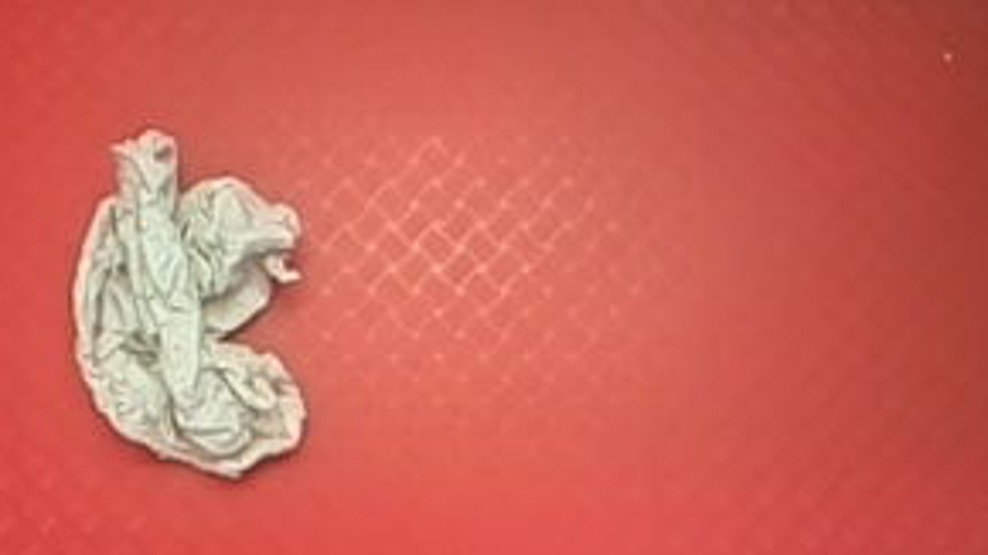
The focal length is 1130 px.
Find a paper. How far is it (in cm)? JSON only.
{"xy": [192, 308], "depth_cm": 29.2}
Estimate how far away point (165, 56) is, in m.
0.306
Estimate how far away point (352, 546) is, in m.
0.295
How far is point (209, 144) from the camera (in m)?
0.304
